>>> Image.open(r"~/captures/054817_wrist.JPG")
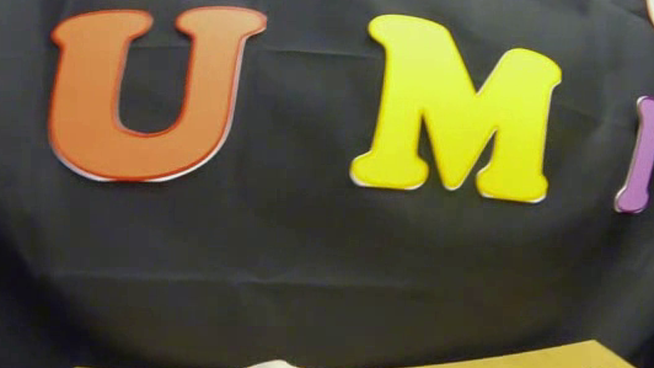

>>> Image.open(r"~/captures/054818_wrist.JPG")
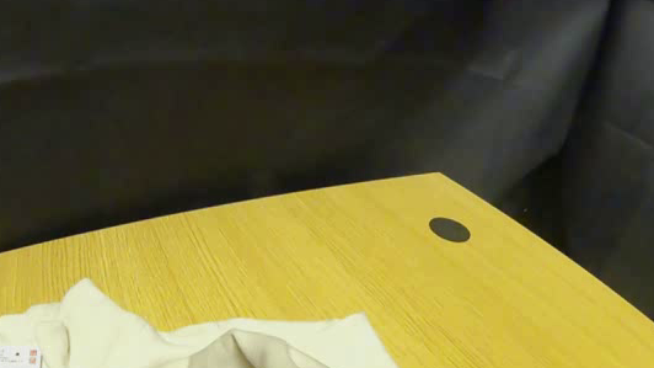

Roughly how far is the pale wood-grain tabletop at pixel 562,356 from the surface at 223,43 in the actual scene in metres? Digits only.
0.450
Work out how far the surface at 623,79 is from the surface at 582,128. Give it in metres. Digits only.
0.164
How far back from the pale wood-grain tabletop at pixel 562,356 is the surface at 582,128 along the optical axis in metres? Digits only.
0.437
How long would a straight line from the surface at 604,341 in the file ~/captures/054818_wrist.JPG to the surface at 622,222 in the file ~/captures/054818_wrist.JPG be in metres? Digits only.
0.469
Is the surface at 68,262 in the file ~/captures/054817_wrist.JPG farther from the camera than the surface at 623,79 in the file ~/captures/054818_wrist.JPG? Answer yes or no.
No.
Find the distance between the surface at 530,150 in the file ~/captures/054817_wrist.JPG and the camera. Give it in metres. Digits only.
0.592
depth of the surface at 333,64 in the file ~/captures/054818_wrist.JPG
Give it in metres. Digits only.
0.427
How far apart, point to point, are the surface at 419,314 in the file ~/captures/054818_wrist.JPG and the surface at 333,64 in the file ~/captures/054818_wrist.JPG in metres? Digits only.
0.311
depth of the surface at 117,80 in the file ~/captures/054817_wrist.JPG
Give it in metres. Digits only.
0.488
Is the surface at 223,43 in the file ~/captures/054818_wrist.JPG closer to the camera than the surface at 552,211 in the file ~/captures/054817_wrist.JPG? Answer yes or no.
Yes.
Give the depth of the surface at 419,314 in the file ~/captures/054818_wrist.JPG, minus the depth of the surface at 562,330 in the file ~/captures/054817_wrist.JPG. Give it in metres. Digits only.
-0.369
